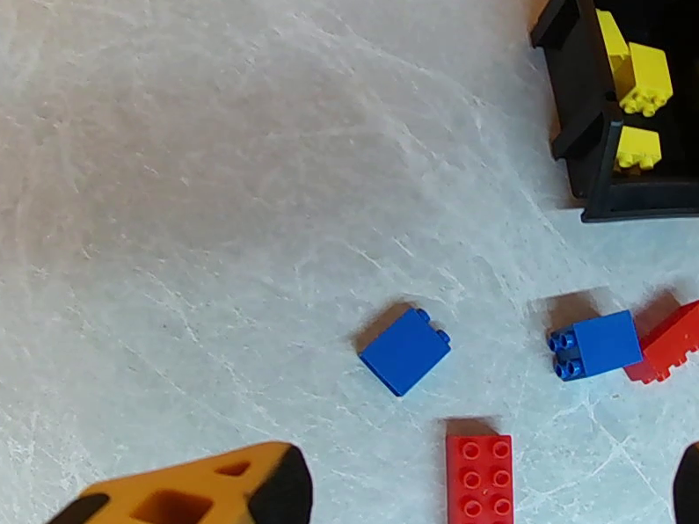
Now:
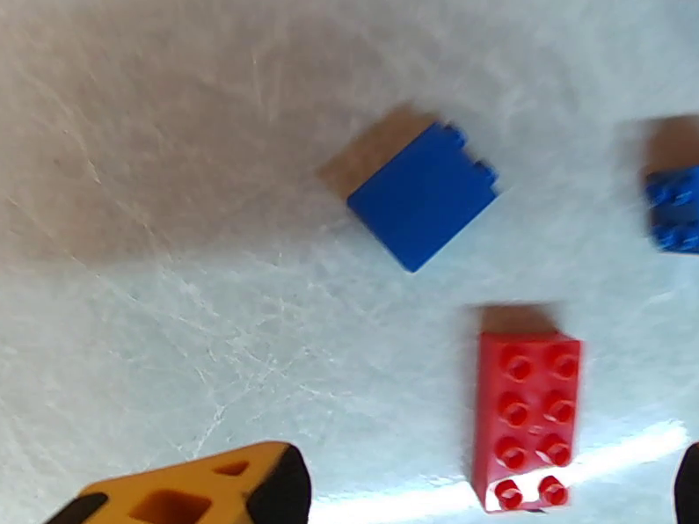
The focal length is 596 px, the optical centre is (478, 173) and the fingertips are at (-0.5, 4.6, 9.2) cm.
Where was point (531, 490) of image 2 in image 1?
out of view
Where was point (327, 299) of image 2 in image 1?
[349, 416]
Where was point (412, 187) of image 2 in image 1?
[399, 346]
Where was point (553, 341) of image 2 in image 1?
[492, 435]
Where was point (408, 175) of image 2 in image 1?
[396, 338]
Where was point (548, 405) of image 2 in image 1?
[492, 475]
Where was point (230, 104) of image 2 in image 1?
[283, 296]
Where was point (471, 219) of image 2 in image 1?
[436, 363]
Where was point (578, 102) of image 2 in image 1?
[501, 290]
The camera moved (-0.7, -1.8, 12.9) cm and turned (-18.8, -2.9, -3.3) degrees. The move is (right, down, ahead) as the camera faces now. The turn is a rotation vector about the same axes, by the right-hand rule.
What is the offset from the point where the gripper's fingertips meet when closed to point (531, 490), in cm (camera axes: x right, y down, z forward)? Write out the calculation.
Same point in image 1: out of view, so can't triangulate
Depth by eye ≈ 18.3 cm
Right of the camera ≈ 1.8 cm
Down from the camera ≈ 10.9 cm
Offset = (right, down, depth) - fingertips = (1.8, 10.9, 18.3) - (-0.5, 4.6, 9.2) = (2.3, 6.3, 9.1) cm
Is that point where the fingertips would close? no
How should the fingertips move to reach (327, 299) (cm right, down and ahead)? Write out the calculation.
Same point in image 1: (349, 416)
Lens distortion: too large to triangulate
Depth by eye ≈ 19.1 cm
Right of the camera ≈ -5.1 cm
Down from the camera ≈ 4.2 cm
Offset = (right, down, depth) - fingertips = (-5.1, 4.2, 19.1) - (-0.5, 4.6, 9.2) = (-4.6, -0.4, 9.9) cm
Is that point where the fingertips would close? no
